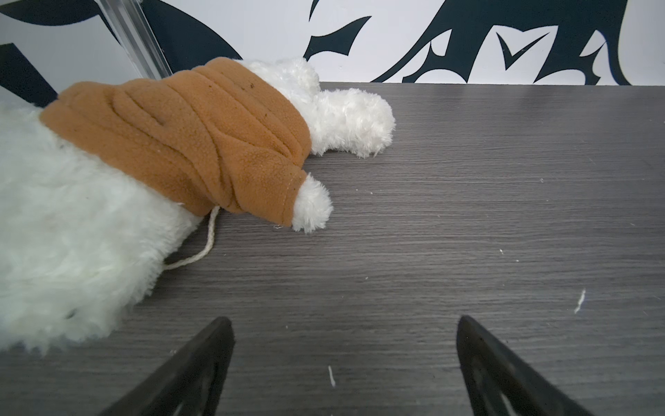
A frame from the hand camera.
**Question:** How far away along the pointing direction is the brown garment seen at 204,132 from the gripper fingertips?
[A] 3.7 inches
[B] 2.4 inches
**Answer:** [A]

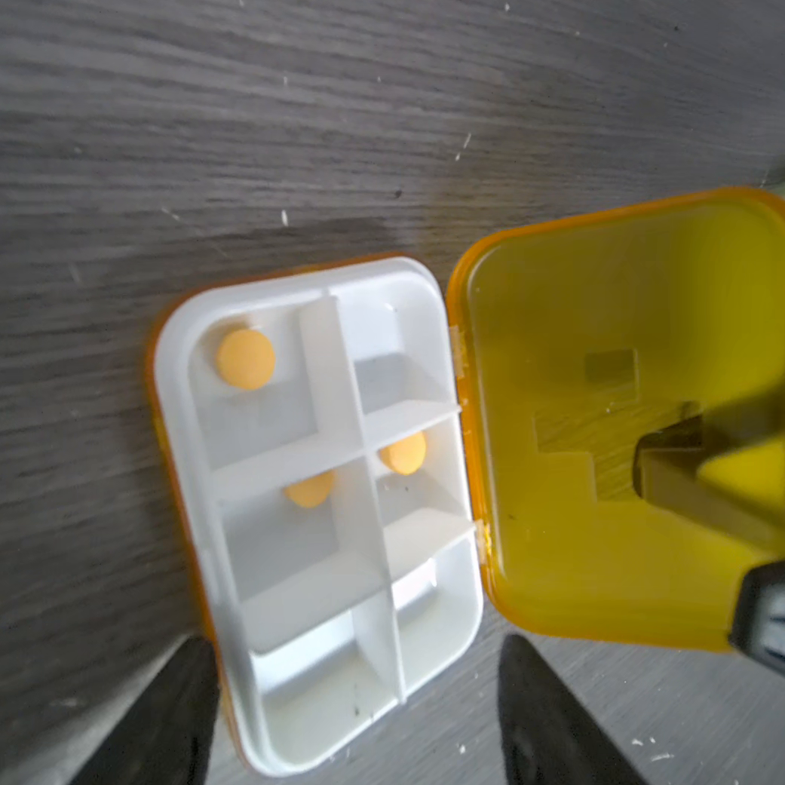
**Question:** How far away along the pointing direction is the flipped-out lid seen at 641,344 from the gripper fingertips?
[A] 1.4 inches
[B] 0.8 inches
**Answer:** [A]

